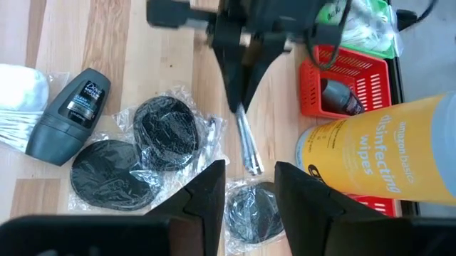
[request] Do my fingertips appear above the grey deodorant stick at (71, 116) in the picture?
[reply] No.
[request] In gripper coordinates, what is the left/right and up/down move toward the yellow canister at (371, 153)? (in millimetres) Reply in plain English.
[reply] It's 138mm right and 52mm down in the gripper's frame.
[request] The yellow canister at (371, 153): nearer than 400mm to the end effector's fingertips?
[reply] yes
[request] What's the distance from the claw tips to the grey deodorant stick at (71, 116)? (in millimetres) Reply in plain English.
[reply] Distance is 206mm.
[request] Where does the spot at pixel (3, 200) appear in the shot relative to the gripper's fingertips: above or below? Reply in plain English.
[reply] The spot at pixel (3, 200) appears below the gripper's fingertips in the shot.
